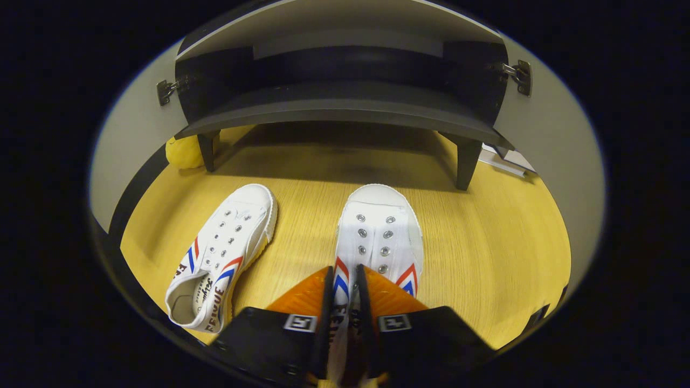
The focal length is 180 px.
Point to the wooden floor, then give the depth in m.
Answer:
(484,226), 0.188 m

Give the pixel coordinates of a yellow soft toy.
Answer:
[184,152]

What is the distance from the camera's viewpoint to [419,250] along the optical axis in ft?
0.450

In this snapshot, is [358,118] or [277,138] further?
[277,138]

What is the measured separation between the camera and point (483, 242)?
6.74 inches

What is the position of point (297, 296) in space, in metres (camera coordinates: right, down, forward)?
(-0.031, 0.070, 0.089)

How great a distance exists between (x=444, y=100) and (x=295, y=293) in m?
0.338

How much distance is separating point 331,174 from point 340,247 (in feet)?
0.474

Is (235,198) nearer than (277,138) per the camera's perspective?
Yes

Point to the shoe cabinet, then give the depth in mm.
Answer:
(345, 108), 142 mm

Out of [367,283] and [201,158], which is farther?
[201,158]

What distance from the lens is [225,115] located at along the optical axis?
0.163 metres

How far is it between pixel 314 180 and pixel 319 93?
0.142 metres

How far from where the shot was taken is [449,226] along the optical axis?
7.52 inches

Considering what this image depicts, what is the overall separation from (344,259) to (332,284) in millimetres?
26

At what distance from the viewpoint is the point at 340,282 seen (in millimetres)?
113

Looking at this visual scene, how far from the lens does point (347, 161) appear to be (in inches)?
10.71

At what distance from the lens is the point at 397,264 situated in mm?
127

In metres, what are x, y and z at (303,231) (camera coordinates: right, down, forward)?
(-0.048, 0.043, 0.188)

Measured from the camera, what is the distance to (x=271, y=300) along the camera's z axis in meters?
0.129
